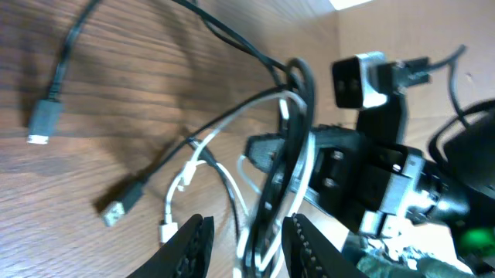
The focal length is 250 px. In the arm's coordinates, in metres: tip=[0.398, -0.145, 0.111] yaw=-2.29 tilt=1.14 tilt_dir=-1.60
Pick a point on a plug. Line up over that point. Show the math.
Plug: at (43, 120)
Where the gripper would land: (79, 206)
Error right in the picture: about -0.026 m
Error up in the picture: about 0.050 m
Picture right, in the arm's axes = (cos(yaw), sin(yaw)) = (cos(-2.29), sin(-2.29)) = (-0.659, -0.752)
Picture up, in the arm's axes = (-sin(yaw), cos(yaw)) = (0.752, -0.659)
Move = error right * picture right + error up * picture up = -0.026 * (-0.659, -0.752) + 0.050 * (0.752, -0.659) = (0.055, -0.013) m
Goal = tip + move = (0.398, -0.145) + (0.055, -0.013) = (0.453, -0.158) m
Length of the move = sqrt(0.055^2 + (-0.013)^2) = 0.057 m
Lined up to begin with (within 0.02 m)? 0.057 >= 0.02, so no
